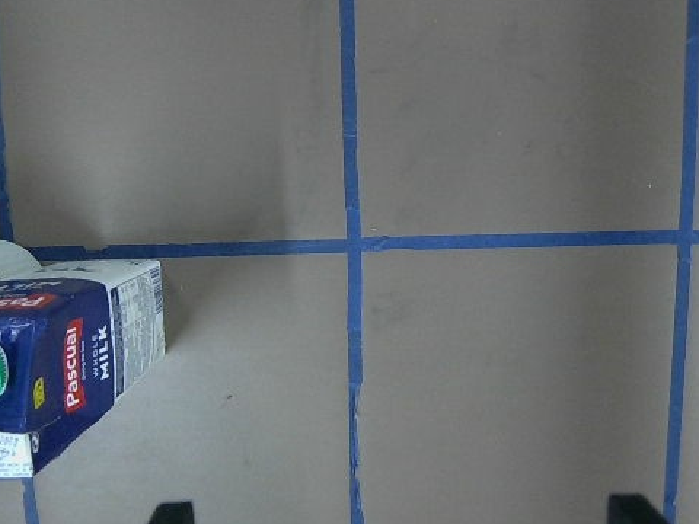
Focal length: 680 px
Prompt: Need depth of the surface at (x=114, y=117) from the camera.
Response: Its depth is about 0.464 m.

Prompt: For this image, determine the depth of the surface at (x=252, y=104).
Response: The camera is 0.464 m from the surface at (x=252, y=104).

Prompt: Find the depth of the milk. If it isn't there, say 'skip'.
Response: Estimated at 0.292 m.

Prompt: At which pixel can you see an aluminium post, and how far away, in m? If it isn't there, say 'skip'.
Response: skip

